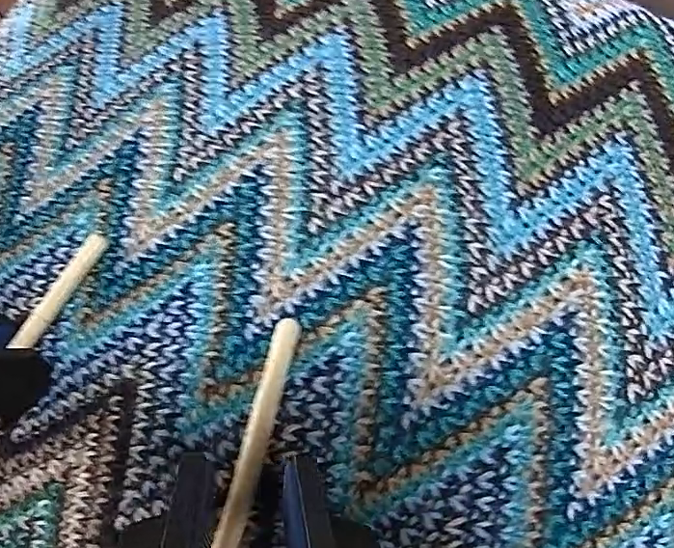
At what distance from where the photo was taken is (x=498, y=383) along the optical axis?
13.0 cm

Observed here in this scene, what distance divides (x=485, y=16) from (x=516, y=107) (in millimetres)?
38

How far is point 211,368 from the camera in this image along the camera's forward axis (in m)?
0.140

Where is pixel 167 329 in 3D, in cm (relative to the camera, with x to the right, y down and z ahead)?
(-4.3, 1.4, 14.6)

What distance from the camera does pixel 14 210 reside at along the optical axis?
0.547 feet

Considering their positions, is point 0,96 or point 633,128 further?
point 0,96

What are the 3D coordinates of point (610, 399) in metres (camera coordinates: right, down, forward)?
(0.064, 0.027, 0.125)

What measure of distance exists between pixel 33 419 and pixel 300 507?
0.088 metres

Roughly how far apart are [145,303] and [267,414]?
0.045 meters

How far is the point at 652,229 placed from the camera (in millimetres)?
139

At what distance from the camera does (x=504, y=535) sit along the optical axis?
0.384 ft

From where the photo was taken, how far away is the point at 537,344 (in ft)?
0.435

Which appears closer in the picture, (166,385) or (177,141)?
(166,385)

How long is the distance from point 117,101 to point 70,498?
4.81 inches

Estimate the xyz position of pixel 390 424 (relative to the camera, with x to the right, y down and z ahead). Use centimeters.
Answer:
(1.3, 3.3, 13.0)

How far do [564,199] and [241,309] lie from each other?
0.287ft

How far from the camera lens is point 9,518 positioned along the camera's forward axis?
13.1 cm

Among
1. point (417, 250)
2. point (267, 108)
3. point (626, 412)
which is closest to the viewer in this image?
point (626, 412)

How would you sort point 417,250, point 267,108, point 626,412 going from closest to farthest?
point 626,412
point 417,250
point 267,108

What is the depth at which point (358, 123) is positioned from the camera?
0.162 meters

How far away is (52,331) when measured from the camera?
15.1 centimetres

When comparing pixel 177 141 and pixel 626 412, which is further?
pixel 177 141

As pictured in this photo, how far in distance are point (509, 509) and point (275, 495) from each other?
0.053m
